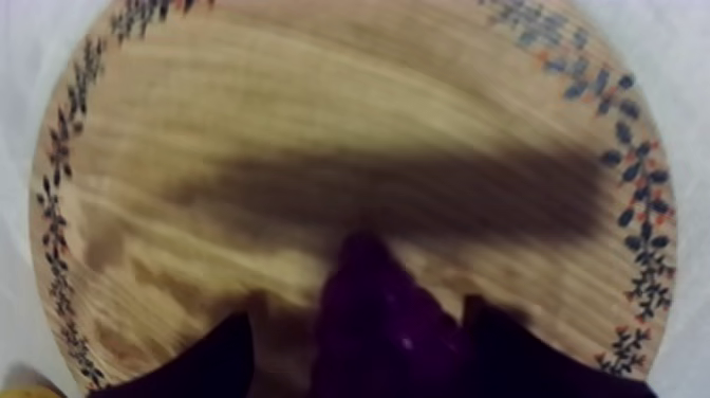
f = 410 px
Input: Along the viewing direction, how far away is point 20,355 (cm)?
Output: It's 23.0 centimetres away.
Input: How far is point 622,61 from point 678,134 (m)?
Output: Somewhere around 0.040 metres.
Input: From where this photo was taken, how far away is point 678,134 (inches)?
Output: The depth is 4.9 inches.
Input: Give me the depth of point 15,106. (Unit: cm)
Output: Close to 17.9 centimetres.
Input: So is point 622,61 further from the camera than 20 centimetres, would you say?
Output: No
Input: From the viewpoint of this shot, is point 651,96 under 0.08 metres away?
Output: No
